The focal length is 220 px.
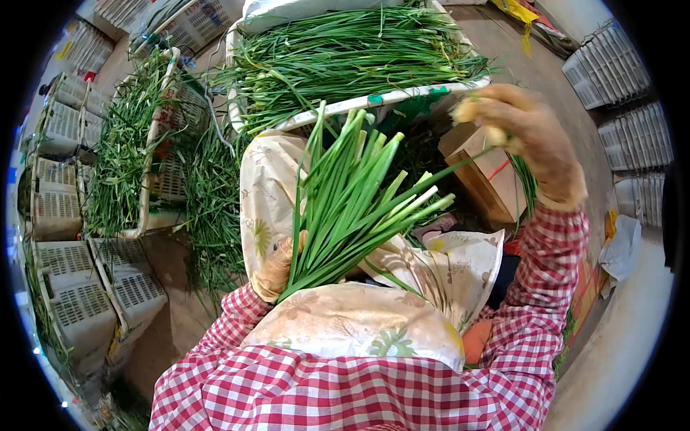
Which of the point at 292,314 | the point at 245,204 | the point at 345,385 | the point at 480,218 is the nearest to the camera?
the point at 345,385

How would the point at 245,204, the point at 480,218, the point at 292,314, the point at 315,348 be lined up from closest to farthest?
the point at 315,348, the point at 292,314, the point at 245,204, the point at 480,218

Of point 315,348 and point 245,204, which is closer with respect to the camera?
point 315,348

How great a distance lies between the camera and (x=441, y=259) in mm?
474

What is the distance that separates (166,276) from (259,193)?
919 millimetres

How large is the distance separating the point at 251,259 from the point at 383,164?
0.997 ft

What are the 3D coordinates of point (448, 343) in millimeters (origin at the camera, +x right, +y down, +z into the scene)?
(124, 149, 206)

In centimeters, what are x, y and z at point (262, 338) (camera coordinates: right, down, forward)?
(-9.3, 14.0, 21.5)

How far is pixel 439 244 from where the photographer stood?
619 millimetres

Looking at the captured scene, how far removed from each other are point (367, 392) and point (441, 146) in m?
0.691

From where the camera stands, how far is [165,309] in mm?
793

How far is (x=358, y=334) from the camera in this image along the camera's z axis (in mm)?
207

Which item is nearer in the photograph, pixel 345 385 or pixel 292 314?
pixel 345 385

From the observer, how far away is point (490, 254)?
0.418 metres

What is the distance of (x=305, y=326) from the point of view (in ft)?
0.681

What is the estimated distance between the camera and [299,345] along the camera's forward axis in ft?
0.619

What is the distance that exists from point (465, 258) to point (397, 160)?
41.8 centimetres

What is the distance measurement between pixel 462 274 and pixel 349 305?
29.2 cm

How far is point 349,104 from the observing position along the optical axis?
1.361ft

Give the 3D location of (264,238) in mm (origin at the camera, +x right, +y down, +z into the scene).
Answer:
(-144, 40, 388)

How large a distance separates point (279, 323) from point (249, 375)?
8.7cm

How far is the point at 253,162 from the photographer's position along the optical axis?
13.49 inches
